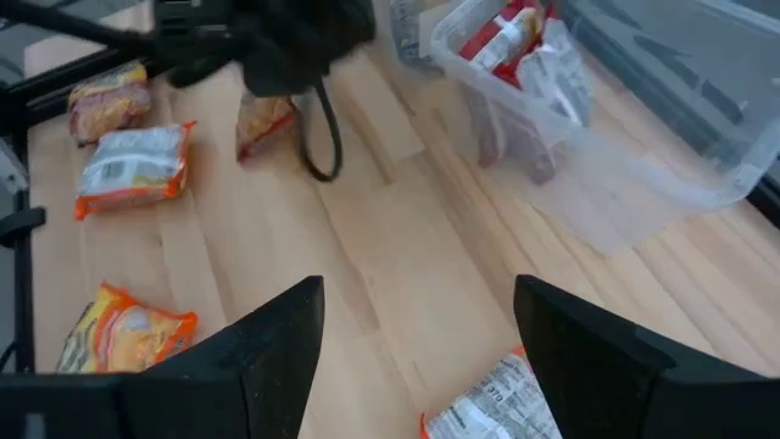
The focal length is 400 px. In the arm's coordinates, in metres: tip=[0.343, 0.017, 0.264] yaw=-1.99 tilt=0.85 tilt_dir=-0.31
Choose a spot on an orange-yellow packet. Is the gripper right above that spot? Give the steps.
Orange-yellow packet: pixel (128, 334)
Where the gripper would land: (440, 388)
Offset right in the image ≈ -0.282 m
Offset up in the image ≈ 0.044 m
Image right, in the arm's axes = (cos(yaw), sin(yaw)) = (cos(-1.99), sin(-1.99)) = (-0.407, -0.913)
Image up, in the arm's axes = (-sin(yaw), cos(yaw)) = (0.913, -0.407)
Move = offset right × image right + offset up × image up = -0.282 × (-0.407, -0.913) + 0.044 × (0.913, -0.407) = (0.155, 0.240) m
Target = tip + move = (0.343, 0.017) + (0.155, 0.240) = (0.498, 0.257) m
Distance to move = √(0.155² + 0.240²) = 0.286 m
Lined up (within 0.02 m)? 0.286 ≥ 0.02, so no
